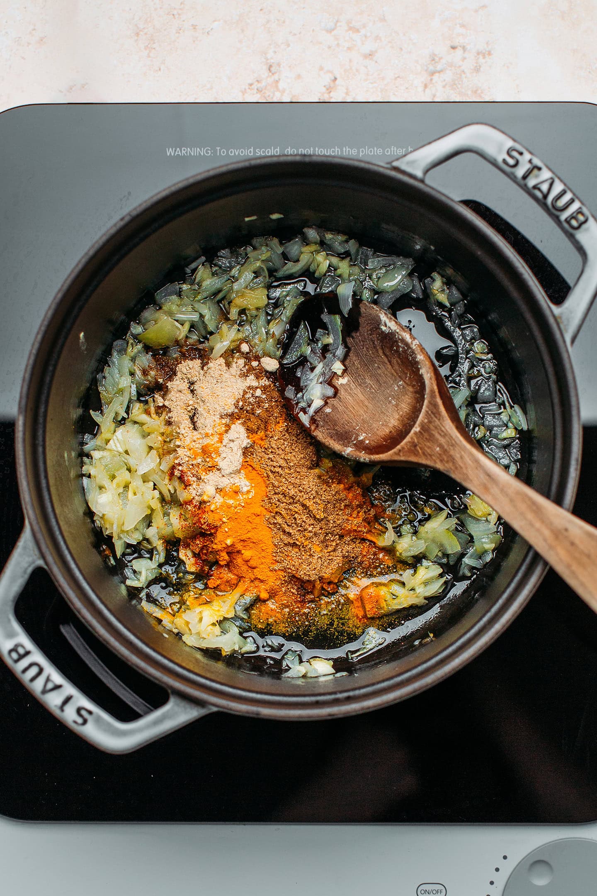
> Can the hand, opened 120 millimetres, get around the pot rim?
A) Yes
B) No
B
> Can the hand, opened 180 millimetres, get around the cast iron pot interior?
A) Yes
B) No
B
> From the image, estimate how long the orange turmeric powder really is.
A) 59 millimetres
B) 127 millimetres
A
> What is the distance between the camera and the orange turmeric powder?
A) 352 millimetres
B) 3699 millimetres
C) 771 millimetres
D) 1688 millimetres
A
